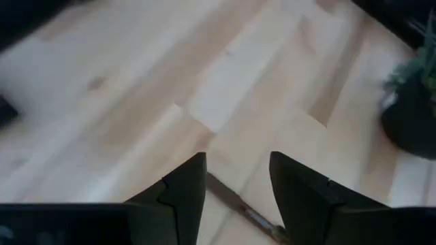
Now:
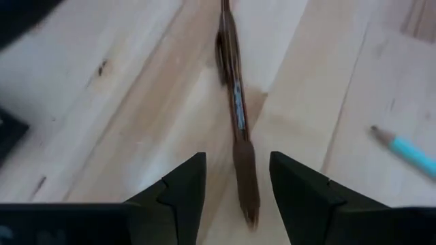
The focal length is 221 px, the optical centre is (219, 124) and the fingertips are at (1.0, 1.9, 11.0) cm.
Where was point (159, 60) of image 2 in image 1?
[141, 89]
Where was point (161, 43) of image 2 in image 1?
[144, 79]
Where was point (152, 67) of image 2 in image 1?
[135, 93]
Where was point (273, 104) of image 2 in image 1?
[216, 143]
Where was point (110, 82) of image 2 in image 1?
[98, 95]
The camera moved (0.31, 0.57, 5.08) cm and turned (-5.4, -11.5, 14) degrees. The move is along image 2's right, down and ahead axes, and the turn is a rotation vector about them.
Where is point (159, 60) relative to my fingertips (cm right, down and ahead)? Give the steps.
Same point in image 1: (141, 89)
Lens distortion: small
Corrected for the turn = (141, 89) rotated by (5.4, 11.5, -14) degrees = (179, 84)
Shift in y = 84 - 60 = 24 px
Pixels from centre = 84 - 124 = -40 px
Depth = (focal length · move down - pixels from centre · move ahead) / shift = (221 · 0.57 - (-40) · 5.08) / 24 = (125.97 - (-203.2)) / 24 = 329.17 / 24 = 13.7 cm
Right of the camera = (x - centre x) · depth / focal length = (159 - 219) · 13.7 / 221 = -3.7 cm
Down from the camera = (y - centre y) · depth / focal length = (60 - 124) · 13.7 / 221 = -4.0 cm
Offset = (right, down, depth) - fingertips = (-3.7, -4.0, 13.7) - (1.0, 1.9, 11.0) = (-4.7, -5.9, 2.7) cm
Would closing now pinch that exact spot? no
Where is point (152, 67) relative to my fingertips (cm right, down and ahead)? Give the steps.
Same point in image 1: (135, 93)
Lens distortion: small
Corrected for the turn = (135, 93) rotated by (5.4, 11.5, -14) degrees = (174, 89)
Shift in x = 174 - 152 = 22 px
Pixels from centre = 174 - 219 = -45 px
Depth = (focal length · move right - pixels from centre · move ahead) / shift = (221 · 0.31 - (-45) · 5.08) / 22 = (68.51 - (-228.6)) / 22 = 297.11 / 22 = 13.5 cm
Right of the camera = (x - centre x) · depth / focal length = (152 - 219) · 13.5 / 221 = -4.1 cm
Down from the camera = (y - centre y) · depth / focal length = (67 - 124) · 13.5 / 221 = -3.5 cm
Offset = (right, down, depth) - fingertips = (-4.1, -3.5, 13.5) - (1.0, 1.9, 11.0) = (-5.1, -5.4, 2.5) cm
Would closing now pinch that exact spot? no
